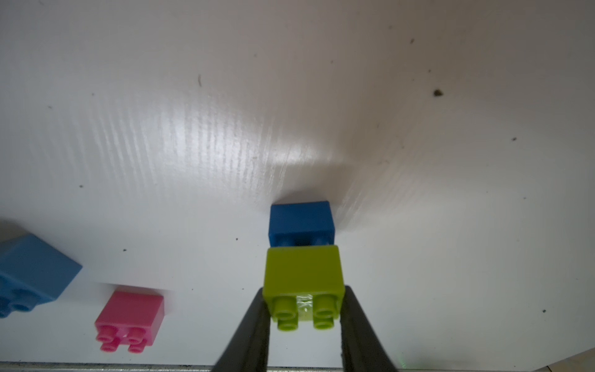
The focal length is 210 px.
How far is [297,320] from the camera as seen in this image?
0.089m

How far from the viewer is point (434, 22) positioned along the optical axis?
2.92 inches

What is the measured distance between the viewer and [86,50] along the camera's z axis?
6.8 cm

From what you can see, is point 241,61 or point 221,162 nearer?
point 241,61

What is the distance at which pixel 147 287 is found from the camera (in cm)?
14.3

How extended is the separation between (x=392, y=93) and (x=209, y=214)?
4.08 inches

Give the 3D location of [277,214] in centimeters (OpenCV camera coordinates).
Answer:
(-1.2, 1.5, 10.7)

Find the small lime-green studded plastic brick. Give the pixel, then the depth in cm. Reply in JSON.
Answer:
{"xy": [302, 273], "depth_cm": 8.4}

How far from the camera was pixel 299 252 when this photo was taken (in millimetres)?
90

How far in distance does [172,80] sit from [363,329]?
0.350ft

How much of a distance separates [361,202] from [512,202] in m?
0.098

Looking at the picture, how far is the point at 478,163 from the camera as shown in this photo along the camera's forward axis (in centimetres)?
11.1

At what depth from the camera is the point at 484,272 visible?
0.571 feet

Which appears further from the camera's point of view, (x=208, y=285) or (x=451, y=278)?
(x=451, y=278)

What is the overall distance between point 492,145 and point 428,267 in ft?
0.320

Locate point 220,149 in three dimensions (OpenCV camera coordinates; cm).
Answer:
(-3.5, -1.4, 9.2)

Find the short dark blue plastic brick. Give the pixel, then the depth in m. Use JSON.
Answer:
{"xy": [301, 222], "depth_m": 0.104}

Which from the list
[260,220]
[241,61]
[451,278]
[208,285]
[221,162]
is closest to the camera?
[241,61]

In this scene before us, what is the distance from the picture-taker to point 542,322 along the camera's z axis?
257 millimetres
